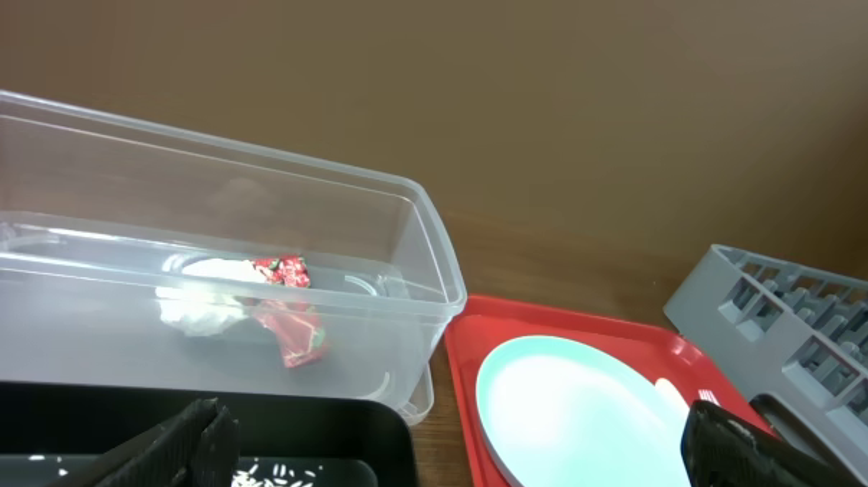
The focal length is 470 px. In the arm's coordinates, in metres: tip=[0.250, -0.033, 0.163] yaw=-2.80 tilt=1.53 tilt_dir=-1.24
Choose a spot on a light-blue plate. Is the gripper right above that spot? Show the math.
Light-blue plate: at (589, 423)
Spot straight below the gripper: below the image
Error right in the image ~ 0.164 m
Error up in the image ~ 0.191 m
Image right, in the arm's axes = (cos(yaw), sin(yaw)) = (cos(-2.80), sin(-2.80)) = (-0.942, -0.335)
Image up, in the arm's axes = (-sin(yaw), cos(yaw)) = (0.335, -0.942)
Move = error right * image right + error up * image up = 0.164 * (-0.942, -0.335) + 0.191 * (0.335, -0.942) = (-0.091, -0.235) m
Target = tip + move = (0.250, -0.033) + (-0.091, -0.235) = (0.159, -0.268) m
Distance to move = sqrt((-0.091)**2 + (-0.235)**2) = 0.252 m
Lined up (within 0.02 m)? 0.252 >= 0.02, so no
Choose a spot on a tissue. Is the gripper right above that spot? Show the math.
Tissue: at (194, 305)
Spot straight below the gripper: below the image
Error right in the image ~ -0.105 m
Error up in the image ~ 0.117 m
Image right, in the arm's axes = (cos(yaw), sin(yaw)) = (cos(-2.80), sin(-2.80)) = (-0.942, -0.335)
Image up, in the arm's axes = (-sin(yaw), cos(yaw)) = (0.335, -0.942)
Move = error right * image right + error up * image up = -0.105 * (-0.942, -0.335) + 0.117 * (0.335, -0.942) = (0.138, -0.075) m
Target = tip + move = (0.250, -0.033) + (0.138, -0.075) = (0.388, -0.108) m
Distance to move = sqrt(0.138**2 + (-0.075)**2) = 0.157 m
Lined up (within 0.02 m)? 0.157 >= 0.02, so no
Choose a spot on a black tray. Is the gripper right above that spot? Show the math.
Black tray: at (288, 423)
Spot straight below the gripper: below the image
Error right in the image ~ -0.050 m
Error up in the image ~ 0.112 m
Image right, in the arm's axes = (cos(yaw), sin(yaw)) = (cos(-2.80), sin(-2.80)) = (-0.942, -0.335)
Image up, in the arm's axes = (-sin(yaw), cos(yaw)) = (0.335, -0.942)
Move = error right * image right + error up * image up = -0.050 * (-0.942, -0.335) + 0.112 * (0.335, -0.942) = (0.085, -0.089) m
Target = tip + move = (0.250, -0.033) + (0.085, -0.089) = (0.335, -0.122) m
Distance to move = sqrt(0.085**2 + (-0.089)**2) = 0.123 m
Lined up (within 0.02 m)? 0.123 >= 0.02, so no
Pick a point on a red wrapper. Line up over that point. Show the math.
Red wrapper: at (288, 323)
Spot straight below the gripper: below the image
Error right in the image ~ -0.063 m
Error up in the image ~ 0.128 m
Image right, in the arm's axes = (cos(yaw), sin(yaw)) = (cos(-2.80), sin(-2.80)) = (-0.942, -0.335)
Image up, in the arm's axes = (-sin(yaw), cos(yaw)) = (0.335, -0.942)
Move = error right * image right + error up * image up = -0.063 * (-0.942, -0.335) + 0.128 * (0.335, -0.942) = (0.102, -0.099) m
Target = tip + move = (0.250, -0.033) + (0.102, -0.099) = (0.352, -0.132) m
Distance to move = sqrt(0.102**2 + (-0.099)**2) = 0.142 m
Lined up already (within 0.02 m)? 0.142 >= 0.02, so no
